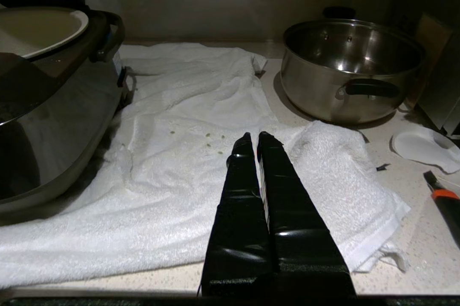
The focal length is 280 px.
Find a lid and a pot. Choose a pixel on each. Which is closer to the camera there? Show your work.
Lid: at (21, 31), depth ≈ 46.2 cm
Pot: at (352, 63), depth ≈ 58.8 cm
Compare the depths: 46.2 < 58.8
Closer: lid
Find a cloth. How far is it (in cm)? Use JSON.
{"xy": [131, 225], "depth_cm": 33.1}
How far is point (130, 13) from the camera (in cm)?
66.2
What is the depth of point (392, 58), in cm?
54.1
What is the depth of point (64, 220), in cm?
32.8
